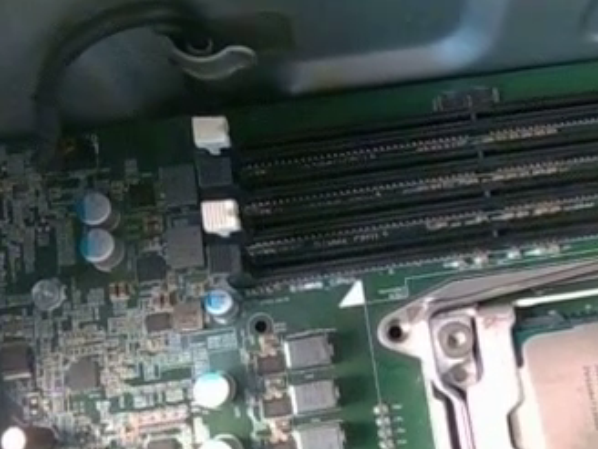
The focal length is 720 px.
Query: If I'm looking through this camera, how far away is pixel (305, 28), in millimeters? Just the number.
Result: 169
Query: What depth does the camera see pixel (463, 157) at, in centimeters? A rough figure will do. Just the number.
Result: 18
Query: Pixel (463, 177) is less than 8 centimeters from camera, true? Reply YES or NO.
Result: NO
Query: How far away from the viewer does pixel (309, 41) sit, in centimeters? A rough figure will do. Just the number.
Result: 18
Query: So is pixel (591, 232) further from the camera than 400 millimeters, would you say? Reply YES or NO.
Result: NO
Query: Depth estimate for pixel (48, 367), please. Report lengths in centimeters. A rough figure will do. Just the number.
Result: 18
